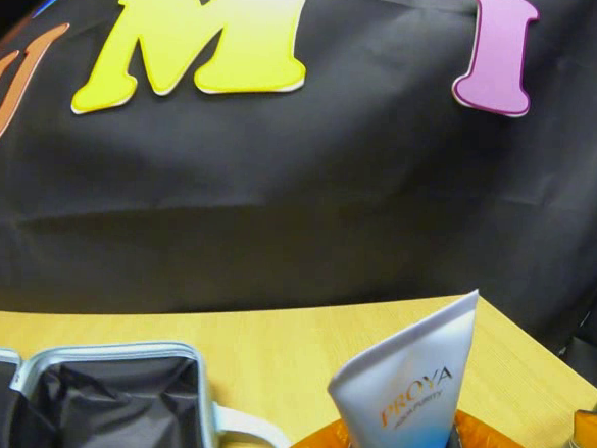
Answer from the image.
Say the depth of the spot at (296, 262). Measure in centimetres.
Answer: 44.9
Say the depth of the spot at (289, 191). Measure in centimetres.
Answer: 42.2
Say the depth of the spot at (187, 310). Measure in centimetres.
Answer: 44.8
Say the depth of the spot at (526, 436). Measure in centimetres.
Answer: 18.4
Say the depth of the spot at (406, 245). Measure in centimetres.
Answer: 45.2
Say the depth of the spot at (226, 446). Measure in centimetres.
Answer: 22.6
